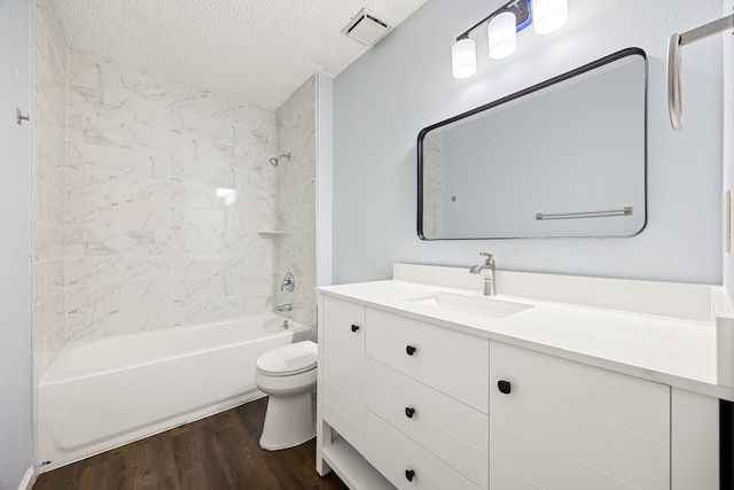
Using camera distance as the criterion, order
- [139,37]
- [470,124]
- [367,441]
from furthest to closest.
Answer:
[139,37]
[470,124]
[367,441]

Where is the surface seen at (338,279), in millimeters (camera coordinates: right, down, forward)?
(-224, 274, 2381)

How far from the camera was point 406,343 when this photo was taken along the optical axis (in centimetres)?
100

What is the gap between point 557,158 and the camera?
1156 mm

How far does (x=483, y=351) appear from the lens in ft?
2.55

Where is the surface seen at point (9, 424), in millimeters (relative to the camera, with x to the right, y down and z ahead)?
(-1439, 721, 1203)

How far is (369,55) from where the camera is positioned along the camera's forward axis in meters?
2.07

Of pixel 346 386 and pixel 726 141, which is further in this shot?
pixel 346 386

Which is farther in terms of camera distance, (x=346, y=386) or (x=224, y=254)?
(x=224, y=254)

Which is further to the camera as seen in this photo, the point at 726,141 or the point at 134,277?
the point at 134,277

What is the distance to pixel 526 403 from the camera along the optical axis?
692 mm

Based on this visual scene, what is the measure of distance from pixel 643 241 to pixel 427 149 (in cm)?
103

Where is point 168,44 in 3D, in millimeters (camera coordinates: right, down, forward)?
(-1347, -1358, 2021)

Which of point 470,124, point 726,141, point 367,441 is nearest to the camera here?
point 726,141

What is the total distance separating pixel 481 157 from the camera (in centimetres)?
143

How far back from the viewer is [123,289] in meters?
2.30

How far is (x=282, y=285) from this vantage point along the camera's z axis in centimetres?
280

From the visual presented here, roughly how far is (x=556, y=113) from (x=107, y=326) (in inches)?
122

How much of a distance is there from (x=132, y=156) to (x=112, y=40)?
0.77m

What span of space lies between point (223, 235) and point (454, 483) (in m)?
2.57

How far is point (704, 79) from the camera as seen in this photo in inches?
33.1

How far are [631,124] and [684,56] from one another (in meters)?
0.20

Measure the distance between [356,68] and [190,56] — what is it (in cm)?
120
